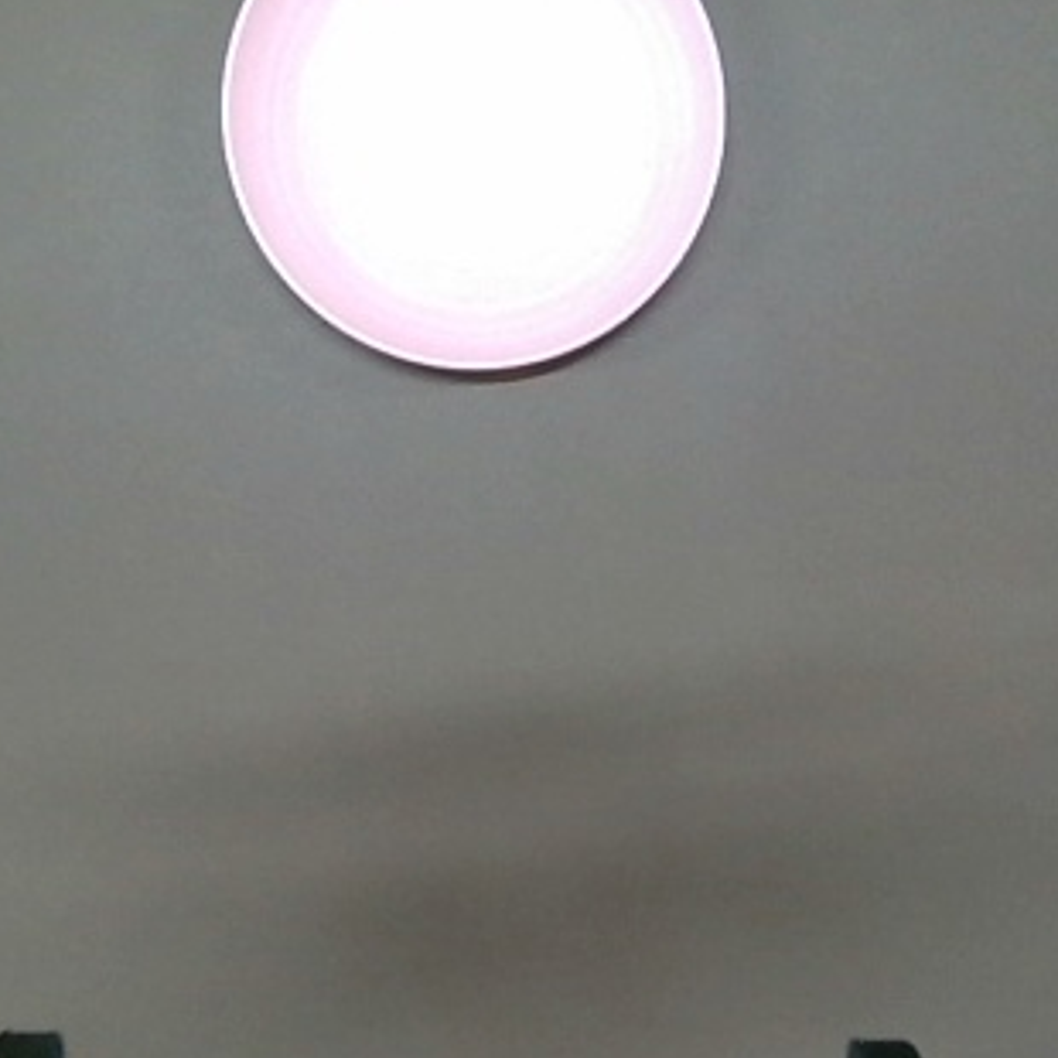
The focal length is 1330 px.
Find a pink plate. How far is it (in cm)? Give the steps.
Location: (476, 66)
Opposite edges: (223, 112), (721, 112)
Span in the image = 721 - 223 = 498 px
Actual span ≈ 19.7 cm
Distance from the camera = focal length · actual span / span in the image = 1330 · 19.7 / 498 = 52.6 cm
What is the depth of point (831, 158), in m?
0.543
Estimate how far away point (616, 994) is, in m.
0.584
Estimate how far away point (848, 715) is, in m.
0.570
